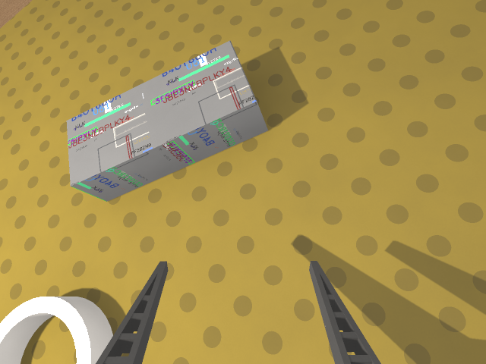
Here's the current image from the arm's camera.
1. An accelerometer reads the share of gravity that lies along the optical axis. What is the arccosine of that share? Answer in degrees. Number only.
26
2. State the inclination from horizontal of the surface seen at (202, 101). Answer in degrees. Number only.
0
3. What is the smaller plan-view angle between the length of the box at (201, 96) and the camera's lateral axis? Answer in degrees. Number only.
18
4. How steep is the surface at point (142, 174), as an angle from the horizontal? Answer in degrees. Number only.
90
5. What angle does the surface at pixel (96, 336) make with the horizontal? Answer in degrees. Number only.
90
